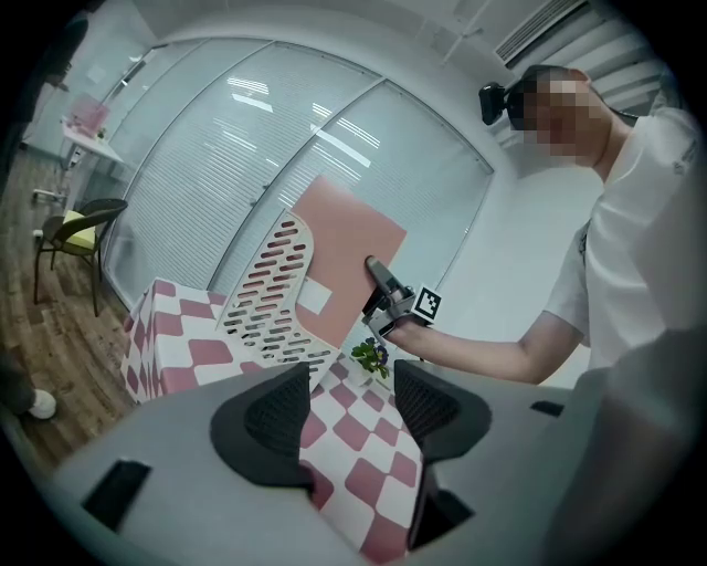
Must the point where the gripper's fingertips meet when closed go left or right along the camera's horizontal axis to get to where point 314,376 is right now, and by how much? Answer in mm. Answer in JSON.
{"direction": "left", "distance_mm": 94}

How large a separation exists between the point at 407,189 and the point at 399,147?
0.29 metres

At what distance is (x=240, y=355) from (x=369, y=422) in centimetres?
33.3

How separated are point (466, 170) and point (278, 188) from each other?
125.7 centimetres

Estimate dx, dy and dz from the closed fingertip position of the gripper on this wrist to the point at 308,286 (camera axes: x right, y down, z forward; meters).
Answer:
(-0.098, -0.048, 0.209)

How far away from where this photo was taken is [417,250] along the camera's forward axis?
0.91m

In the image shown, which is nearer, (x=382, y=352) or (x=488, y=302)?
(x=382, y=352)

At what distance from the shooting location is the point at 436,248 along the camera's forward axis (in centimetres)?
93.1

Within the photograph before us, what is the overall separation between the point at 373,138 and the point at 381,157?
5.58 inches

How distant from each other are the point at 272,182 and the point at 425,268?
96.9 centimetres

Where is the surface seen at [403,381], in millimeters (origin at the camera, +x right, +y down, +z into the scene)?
(28, 56, 85)

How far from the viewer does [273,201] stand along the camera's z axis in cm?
75.8

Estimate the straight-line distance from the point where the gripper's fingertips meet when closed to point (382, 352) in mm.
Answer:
406

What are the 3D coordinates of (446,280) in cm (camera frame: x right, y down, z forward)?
(56.2, -2.3, 94.1)

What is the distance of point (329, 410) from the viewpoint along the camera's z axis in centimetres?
30.8

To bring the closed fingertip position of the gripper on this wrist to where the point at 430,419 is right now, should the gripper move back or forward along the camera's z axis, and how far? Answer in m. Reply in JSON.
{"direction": "back", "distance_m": 0.051}

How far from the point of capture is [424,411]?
0.06 meters

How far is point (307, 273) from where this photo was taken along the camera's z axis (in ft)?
1.04

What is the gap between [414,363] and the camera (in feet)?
0.29

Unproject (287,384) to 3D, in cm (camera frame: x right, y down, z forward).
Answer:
(-3.2, 4.8, 7.0)

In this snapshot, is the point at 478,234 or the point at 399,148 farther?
the point at 478,234

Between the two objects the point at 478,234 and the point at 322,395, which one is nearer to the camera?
the point at 322,395

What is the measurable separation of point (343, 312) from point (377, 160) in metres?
0.92

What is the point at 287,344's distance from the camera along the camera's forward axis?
313mm

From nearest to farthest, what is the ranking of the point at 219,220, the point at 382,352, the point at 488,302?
the point at 382,352, the point at 219,220, the point at 488,302

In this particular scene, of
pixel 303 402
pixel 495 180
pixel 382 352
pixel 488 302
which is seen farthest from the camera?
pixel 495 180

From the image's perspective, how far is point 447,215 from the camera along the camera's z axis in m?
0.93
